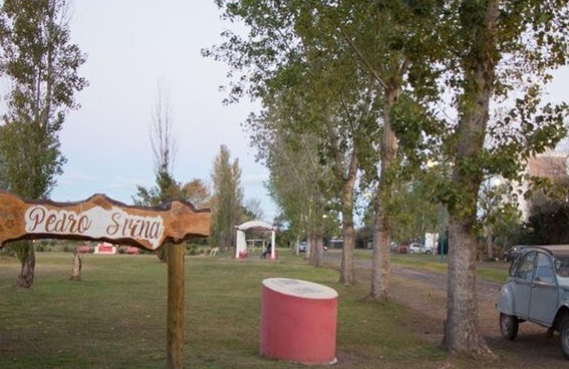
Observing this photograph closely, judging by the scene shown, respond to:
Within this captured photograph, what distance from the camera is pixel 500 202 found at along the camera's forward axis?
12247 mm

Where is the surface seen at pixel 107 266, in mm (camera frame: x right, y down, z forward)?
(-10659, 4943, 44477)

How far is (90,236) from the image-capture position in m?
8.80

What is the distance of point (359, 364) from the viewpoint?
10918mm

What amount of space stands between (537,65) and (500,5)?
5.62ft

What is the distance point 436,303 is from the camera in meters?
24.8

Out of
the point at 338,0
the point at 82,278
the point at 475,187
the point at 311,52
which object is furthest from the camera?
the point at 82,278

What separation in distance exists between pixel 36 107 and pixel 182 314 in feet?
57.3

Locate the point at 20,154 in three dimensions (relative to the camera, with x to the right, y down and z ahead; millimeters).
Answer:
(-8738, -976, 24558)

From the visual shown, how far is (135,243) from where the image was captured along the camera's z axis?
9131mm

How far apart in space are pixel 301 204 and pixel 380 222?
107 ft

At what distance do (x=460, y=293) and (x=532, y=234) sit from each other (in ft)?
144

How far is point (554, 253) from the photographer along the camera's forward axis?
13289 mm

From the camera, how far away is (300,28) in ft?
64.8

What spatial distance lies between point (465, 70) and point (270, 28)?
1333cm

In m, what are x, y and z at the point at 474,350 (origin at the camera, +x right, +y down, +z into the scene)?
(3.07, 2.69, 11.77)

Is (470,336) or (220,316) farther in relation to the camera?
(220,316)

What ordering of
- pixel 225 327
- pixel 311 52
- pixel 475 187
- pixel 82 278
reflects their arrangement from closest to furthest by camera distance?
pixel 475 187 → pixel 225 327 → pixel 311 52 → pixel 82 278

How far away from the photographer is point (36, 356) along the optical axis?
1056cm

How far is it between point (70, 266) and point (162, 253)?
320 inches

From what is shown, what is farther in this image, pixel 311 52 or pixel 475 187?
pixel 311 52

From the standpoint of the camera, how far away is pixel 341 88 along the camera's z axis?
82.7 feet

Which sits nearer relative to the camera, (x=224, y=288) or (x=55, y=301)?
(x=55, y=301)
